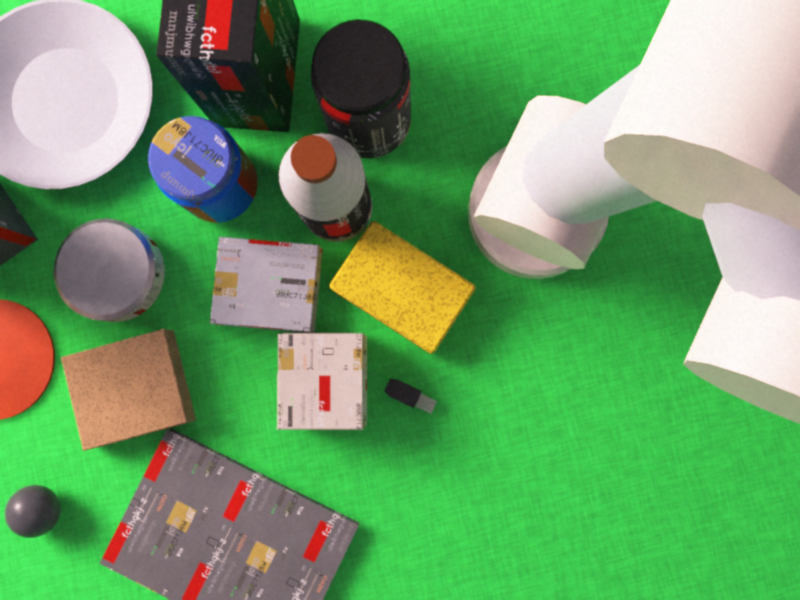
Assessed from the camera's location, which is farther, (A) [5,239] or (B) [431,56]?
(B) [431,56]

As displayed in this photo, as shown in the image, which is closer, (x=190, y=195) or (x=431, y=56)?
(x=190, y=195)

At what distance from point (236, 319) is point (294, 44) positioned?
242 millimetres

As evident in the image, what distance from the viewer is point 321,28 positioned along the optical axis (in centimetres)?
74.8

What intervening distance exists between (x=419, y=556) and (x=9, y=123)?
1.690 ft

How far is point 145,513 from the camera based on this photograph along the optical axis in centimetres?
70.4

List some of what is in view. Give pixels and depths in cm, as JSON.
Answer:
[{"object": "book", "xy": [224, 531], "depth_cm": 70.1}, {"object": "ball", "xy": [32, 511], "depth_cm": 67.8}]

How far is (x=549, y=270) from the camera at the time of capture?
0.693 meters

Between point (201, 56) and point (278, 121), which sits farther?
point (278, 121)

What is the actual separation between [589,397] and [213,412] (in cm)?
32.0

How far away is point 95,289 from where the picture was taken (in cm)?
69.8

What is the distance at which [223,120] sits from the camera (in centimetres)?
71.9

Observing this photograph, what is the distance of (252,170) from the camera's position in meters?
0.712

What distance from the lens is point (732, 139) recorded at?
0.305 meters

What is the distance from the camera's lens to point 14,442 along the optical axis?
724 millimetres

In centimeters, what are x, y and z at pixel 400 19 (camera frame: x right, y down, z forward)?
(0.0, -24.8, 74.7)

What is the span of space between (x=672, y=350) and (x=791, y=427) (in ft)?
0.385

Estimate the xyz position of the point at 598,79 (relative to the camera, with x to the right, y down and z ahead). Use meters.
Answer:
(0.173, -0.193, 0.740)
